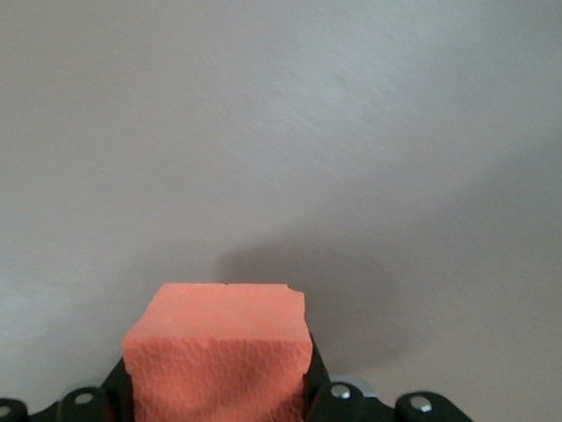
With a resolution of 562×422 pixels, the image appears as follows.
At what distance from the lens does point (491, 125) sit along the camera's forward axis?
213mm

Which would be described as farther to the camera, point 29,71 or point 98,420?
point 29,71

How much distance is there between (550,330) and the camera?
0.708ft

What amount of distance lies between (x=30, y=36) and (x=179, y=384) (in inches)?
7.56

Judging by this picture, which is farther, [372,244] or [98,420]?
[372,244]

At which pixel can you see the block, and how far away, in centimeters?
(218, 365), 12.2 centimeters

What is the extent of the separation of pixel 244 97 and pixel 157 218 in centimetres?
7.4

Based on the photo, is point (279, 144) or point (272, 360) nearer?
point (272, 360)

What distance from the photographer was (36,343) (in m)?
0.21

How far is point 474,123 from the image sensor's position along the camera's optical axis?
213 mm

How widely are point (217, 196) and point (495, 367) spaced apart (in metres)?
0.16

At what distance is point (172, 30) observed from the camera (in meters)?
0.21

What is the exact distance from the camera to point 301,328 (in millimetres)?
132

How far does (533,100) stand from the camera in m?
0.21

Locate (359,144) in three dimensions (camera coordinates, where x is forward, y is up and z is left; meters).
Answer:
(0.213, 0.032, -0.038)

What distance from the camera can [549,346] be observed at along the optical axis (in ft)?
0.71

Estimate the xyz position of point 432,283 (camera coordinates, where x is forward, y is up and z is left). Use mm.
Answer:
(215, -34, -72)

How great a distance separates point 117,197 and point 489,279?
7.31 inches
